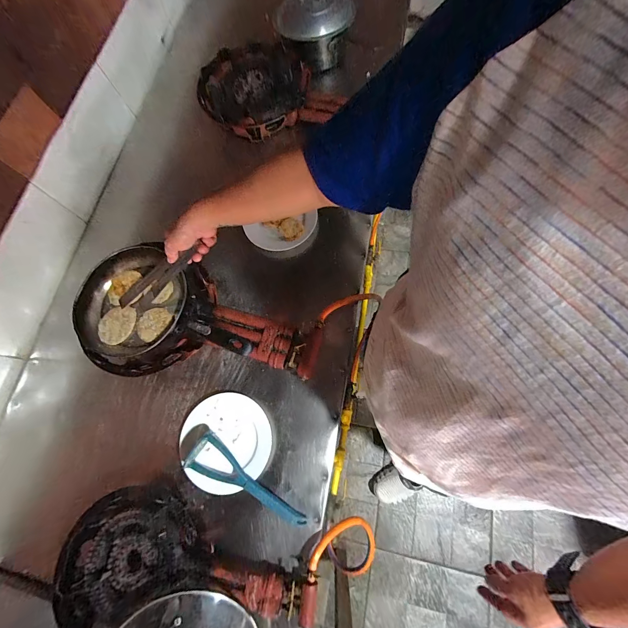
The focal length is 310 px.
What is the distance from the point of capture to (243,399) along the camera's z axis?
0.691 meters

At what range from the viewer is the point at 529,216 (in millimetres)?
175

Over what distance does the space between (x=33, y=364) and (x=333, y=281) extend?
83.2 centimetres

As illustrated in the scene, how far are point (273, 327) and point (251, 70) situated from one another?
0.696 metres

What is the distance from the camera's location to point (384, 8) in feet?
3.766

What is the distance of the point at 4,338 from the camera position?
77.1cm

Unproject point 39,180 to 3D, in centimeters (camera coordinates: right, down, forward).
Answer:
(-68.1, -33.2, 75.8)

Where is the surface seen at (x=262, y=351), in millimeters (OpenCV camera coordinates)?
(-115, 82, 675)

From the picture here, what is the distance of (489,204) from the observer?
0.190 metres

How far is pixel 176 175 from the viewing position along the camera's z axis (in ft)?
3.286

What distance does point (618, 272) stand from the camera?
0.154 m

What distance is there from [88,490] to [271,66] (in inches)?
44.88

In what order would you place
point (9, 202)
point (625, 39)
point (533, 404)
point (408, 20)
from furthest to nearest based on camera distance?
point (408, 20) > point (9, 202) > point (533, 404) > point (625, 39)

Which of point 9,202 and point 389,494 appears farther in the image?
point 389,494

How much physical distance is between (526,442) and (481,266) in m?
0.133

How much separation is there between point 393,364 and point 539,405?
17.2cm

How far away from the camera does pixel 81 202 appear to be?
865 mm

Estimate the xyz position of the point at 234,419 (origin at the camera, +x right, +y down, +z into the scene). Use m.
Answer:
(-0.178, 0.237, 0.688)

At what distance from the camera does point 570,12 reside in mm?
138

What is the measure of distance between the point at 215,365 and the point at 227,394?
84 millimetres

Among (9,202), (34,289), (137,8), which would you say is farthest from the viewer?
(137,8)

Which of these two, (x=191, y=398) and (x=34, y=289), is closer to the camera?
(x=191, y=398)

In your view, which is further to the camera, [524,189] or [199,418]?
[199,418]
